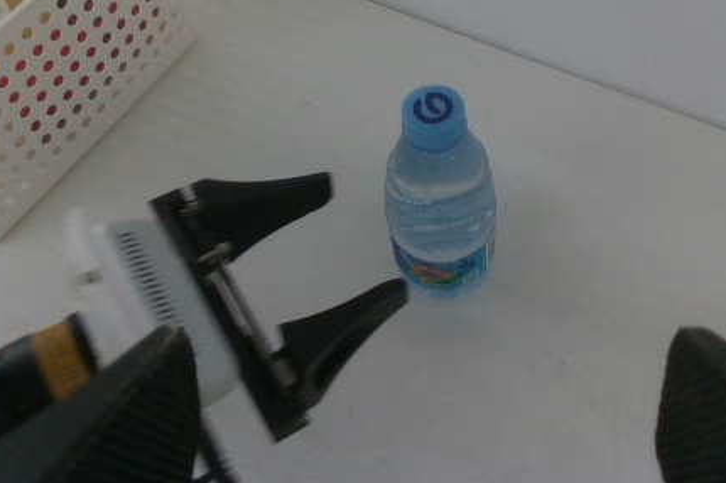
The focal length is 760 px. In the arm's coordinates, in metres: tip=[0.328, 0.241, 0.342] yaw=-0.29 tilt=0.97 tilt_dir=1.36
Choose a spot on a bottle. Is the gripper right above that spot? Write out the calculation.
Bottle: pixel (439, 200)
Going straight down, the gripper lands: below the image
Offset right in the image ≈ -0.003 m
Offset up in the image ≈ 0.180 m
Image right, in the arm's axes = (cos(yaw), sin(yaw)) = (cos(-0.29), sin(-0.29)) = (0.958, -0.286)
Image up, in the arm's axes = (-sin(yaw), cos(yaw)) = (0.286, 0.958)
Move = offset right × image right + offset up × image up = -0.003 × (0.958, -0.286) + 0.180 × (0.286, 0.958) = (0.049, 0.173) m
Goal = tip + move = (0.328, 0.241) + (0.049, 0.173) = (0.377, 0.414) m
Length of the move = √(0.049² + 0.173²) = 0.180 m
Lined up (within 0.02 m)? 0.180 ≥ 0.02, so no
